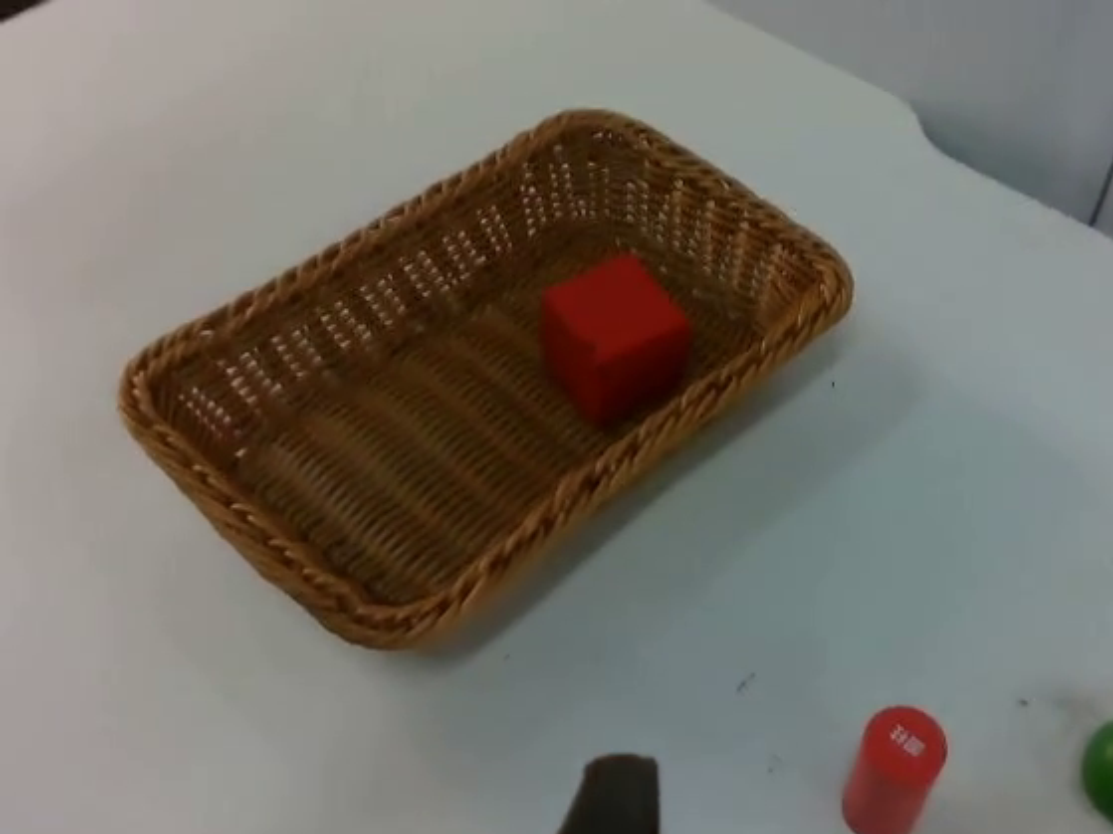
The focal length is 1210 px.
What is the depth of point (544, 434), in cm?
55.6
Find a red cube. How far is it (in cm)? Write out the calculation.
Location: (612, 329)
Opposite edges: (582, 272), (647, 402)
Span in pixels = √((647 − 582)² + (402 − 272)²) = 145 px
Real span ≈ 6.5 cm
Distance = focal length × real span ÷ span in pixels = 1210 × 6.5 ÷ 145 = 54.2 cm
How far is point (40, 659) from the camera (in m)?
0.498
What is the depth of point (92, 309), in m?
0.616
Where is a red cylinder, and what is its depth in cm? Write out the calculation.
Location: (900, 757)
Opposite edges: (856, 757), (928, 791)
Span in pixels = √((928 − 856)² + (791 − 757)²) = 80 px
Real span ≈ 2.6 cm
Distance = focal length × real span ÷ span in pixels = 1210 × 2.6 ÷ 80 = 39.3 cm
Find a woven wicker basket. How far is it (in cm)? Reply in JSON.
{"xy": [361, 418], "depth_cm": 55.9}
